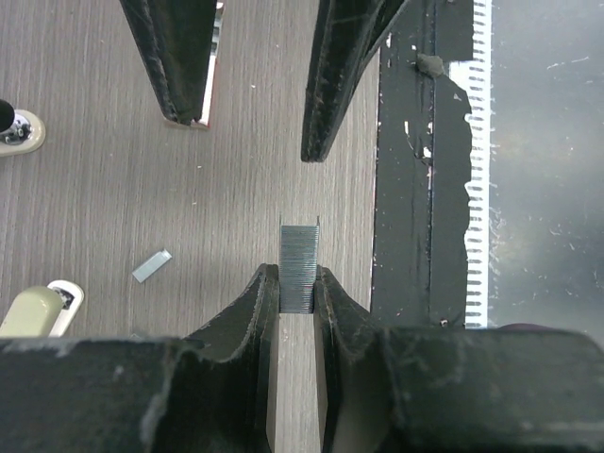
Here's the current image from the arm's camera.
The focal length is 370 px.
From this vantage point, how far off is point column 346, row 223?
0.366 m.
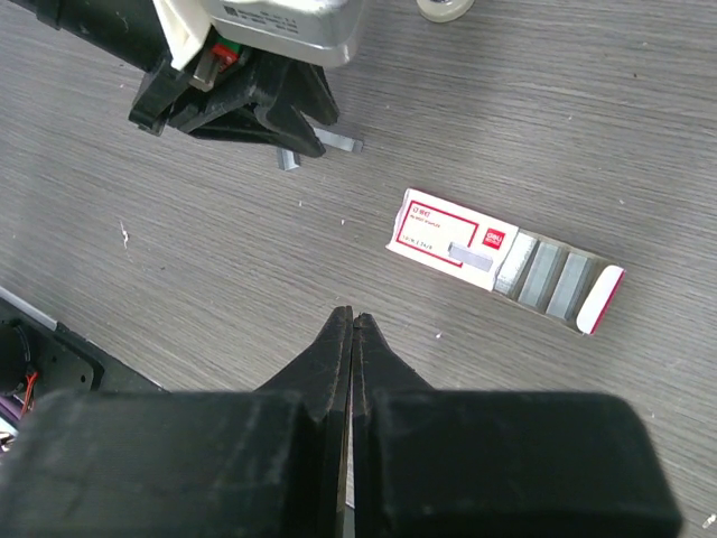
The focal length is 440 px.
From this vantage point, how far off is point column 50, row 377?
0.383 m.
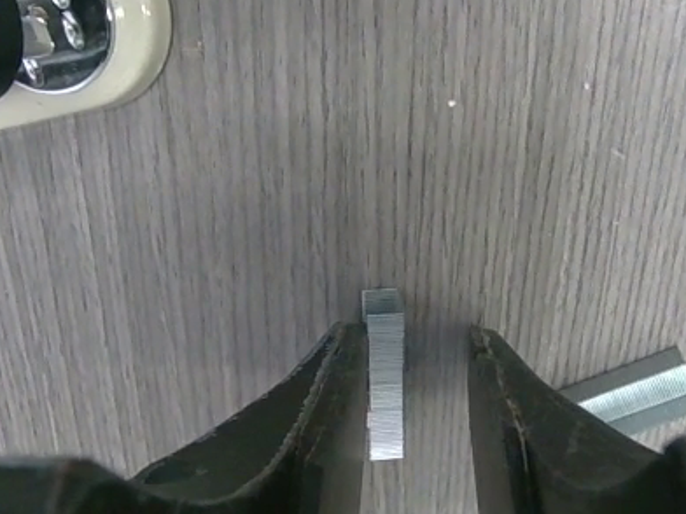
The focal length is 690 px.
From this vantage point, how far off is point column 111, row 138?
0.150 m.
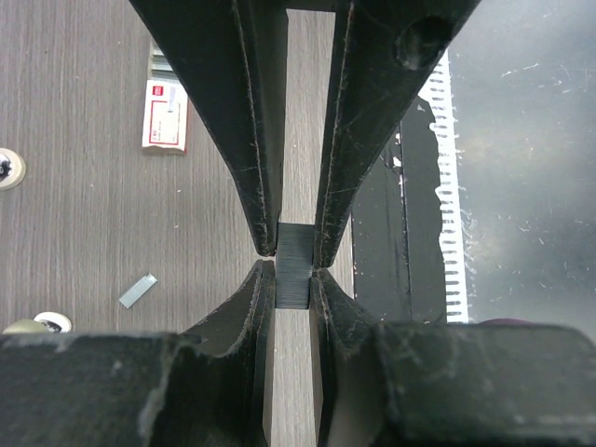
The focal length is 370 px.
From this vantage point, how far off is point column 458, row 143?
0.418 m.
